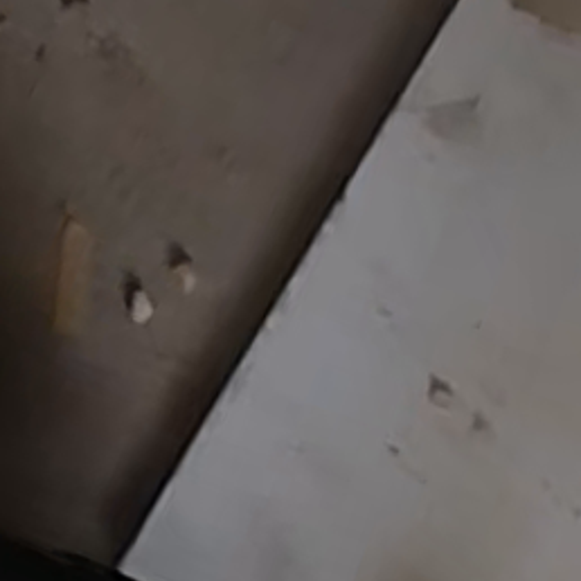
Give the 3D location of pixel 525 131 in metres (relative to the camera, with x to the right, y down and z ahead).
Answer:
(0.116, -0.078, 0.691)

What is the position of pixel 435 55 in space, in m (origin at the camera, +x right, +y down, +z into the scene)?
(0.072, -0.117, 0.700)

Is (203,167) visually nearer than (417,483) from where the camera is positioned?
No

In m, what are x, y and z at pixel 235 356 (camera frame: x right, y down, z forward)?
(-0.025, 0.031, 0.658)

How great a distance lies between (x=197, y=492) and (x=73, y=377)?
8.4 cm

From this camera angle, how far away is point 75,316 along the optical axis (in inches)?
26.64

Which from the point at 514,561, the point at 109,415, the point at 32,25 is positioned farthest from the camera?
the point at 32,25

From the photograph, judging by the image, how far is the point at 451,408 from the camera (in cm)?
62.7

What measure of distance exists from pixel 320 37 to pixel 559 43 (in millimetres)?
124

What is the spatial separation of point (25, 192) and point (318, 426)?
0.20 metres

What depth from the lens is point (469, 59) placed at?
0.70 metres

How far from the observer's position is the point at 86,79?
0.74m

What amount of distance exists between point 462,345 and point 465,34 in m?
0.17

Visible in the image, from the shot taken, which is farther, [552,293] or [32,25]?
[32,25]

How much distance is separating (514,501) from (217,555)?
0.13 meters

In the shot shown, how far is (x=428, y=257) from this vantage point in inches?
26.12

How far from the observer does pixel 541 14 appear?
0.71 m

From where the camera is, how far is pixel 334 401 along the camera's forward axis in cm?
63.4

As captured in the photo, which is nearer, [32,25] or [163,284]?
[163,284]

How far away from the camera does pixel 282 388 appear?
0.64 m

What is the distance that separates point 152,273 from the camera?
67.7 centimetres

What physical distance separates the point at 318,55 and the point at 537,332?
0.637 feet

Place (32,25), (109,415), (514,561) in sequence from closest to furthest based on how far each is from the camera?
(514,561)
(109,415)
(32,25)
